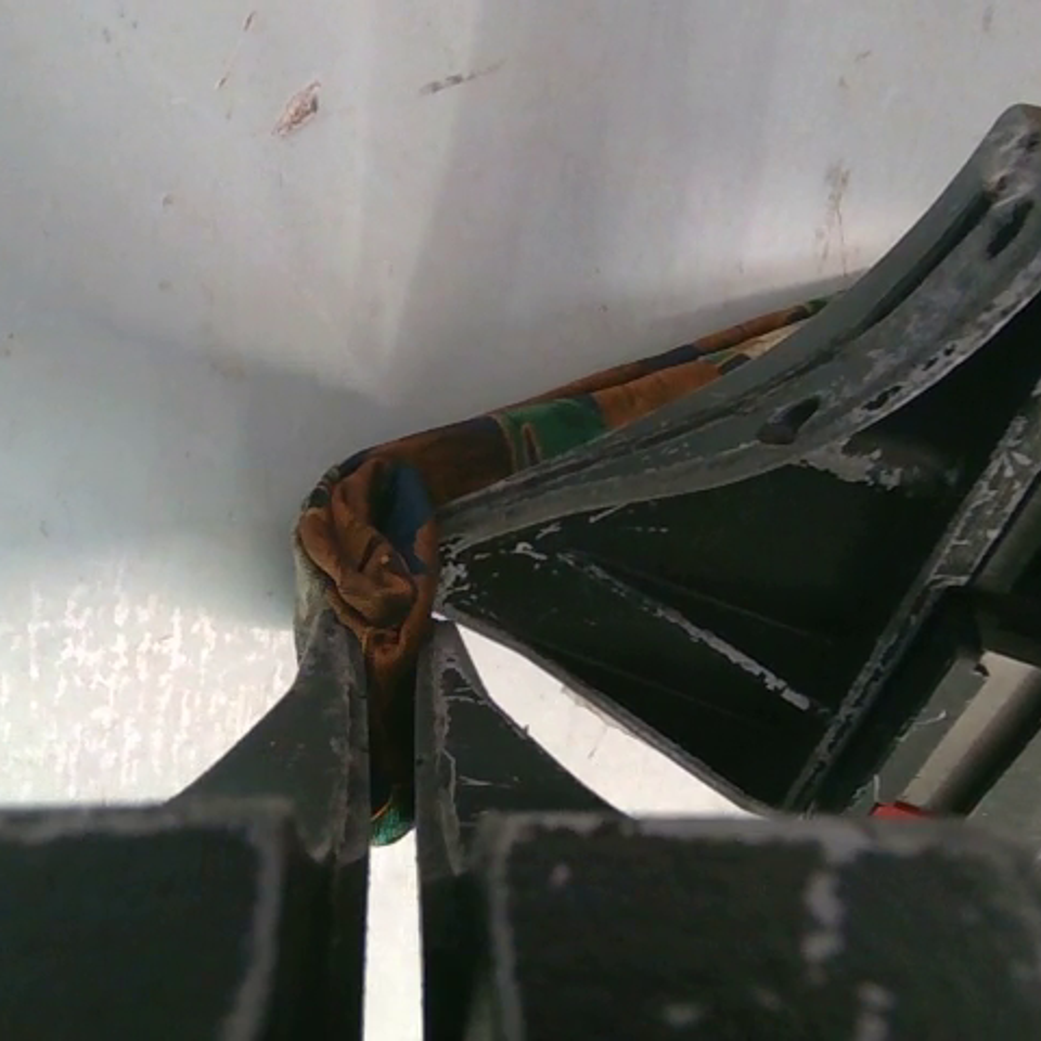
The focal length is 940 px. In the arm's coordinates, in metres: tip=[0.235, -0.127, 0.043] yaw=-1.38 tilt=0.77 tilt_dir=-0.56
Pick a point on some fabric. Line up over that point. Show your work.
Fabric: pixel (367, 569)
Going straight down, the gripper lands at: (293, 558)
Offset right in the picture ≈ -0.007 m (measured parallel to the ground, though from here the point appears right of the landing spot)
Offset up in the picture ≈ 0.013 m
Picture right, in the arm's axes = (cos(yaw), sin(yaw)) = (cos(-1.38), sin(-1.38)) = (0.190, -0.982)
Picture up, in the arm's axes = (-sin(yaw), cos(yaw)) = (0.982, 0.190)
Move = offset right · picture right + offset up · picture up = -0.007 · (0.190, -0.982) + 0.013 · (0.982, 0.190) = (0.011, 0.009) m
Target = tip + move = (0.235, -0.127) + (0.011, 0.009) = (0.246, -0.118) m
Length of the move = √(0.011² + 0.009²) = 0.014 m
Lined up to begin with (within 0.02 m)? 0.014 < 0.02, so yes
